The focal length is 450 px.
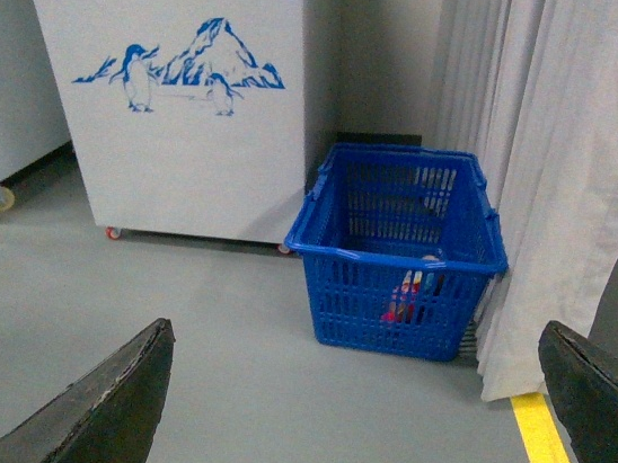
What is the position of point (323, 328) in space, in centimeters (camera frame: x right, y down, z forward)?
(2.5, 17.3, 80.1)

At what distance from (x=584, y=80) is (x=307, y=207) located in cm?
44.1

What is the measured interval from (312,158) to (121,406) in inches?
36.30

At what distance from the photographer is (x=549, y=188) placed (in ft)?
1.778

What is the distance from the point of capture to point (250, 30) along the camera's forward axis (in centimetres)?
76.5

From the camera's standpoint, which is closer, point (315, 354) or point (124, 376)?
point (124, 376)

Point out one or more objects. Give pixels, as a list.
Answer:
- drink (406,296)
- blue plastic mesh basket (395,256)

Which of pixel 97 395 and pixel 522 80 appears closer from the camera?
pixel 97 395

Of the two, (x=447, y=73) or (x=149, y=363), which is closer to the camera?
(x=149, y=363)

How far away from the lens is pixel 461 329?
0.737 meters

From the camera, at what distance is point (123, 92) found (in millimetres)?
867

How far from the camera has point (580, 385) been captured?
3.35 inches

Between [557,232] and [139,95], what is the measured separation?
0.755m

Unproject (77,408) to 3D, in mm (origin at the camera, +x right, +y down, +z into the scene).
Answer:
(-37, 28, 72)

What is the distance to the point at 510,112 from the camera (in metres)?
0.689

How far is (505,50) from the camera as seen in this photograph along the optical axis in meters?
0.685

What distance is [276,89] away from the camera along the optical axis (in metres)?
0.812
